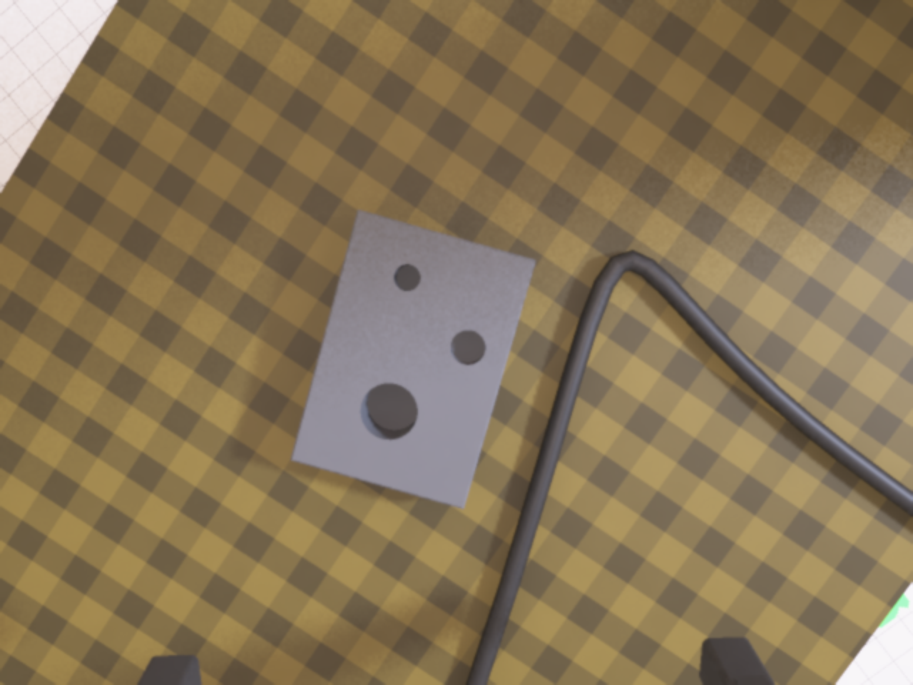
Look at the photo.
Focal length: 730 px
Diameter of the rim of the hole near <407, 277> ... 0.7 cm
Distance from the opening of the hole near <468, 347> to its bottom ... 0.6 cm
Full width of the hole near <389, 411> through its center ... 1.5 cm
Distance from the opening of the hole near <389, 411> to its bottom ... 1.3 cm
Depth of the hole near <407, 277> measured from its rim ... 0.8 cm
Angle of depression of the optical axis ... 85°
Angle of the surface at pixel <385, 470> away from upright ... 90°
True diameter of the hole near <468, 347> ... 0.9 cm
